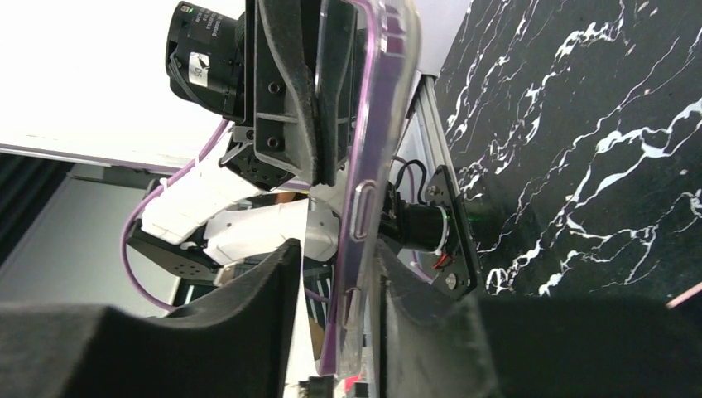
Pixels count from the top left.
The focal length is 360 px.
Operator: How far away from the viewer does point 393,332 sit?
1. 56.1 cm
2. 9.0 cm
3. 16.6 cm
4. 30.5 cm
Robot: 2
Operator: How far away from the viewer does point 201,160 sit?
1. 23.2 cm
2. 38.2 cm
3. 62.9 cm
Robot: 2
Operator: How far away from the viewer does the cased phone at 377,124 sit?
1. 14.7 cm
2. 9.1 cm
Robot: 2
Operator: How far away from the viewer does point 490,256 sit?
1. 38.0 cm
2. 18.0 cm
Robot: 1
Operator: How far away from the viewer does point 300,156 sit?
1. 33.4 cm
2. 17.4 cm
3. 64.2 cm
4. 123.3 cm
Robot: 2
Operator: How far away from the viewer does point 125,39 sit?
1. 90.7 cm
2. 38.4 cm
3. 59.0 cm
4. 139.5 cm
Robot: 3
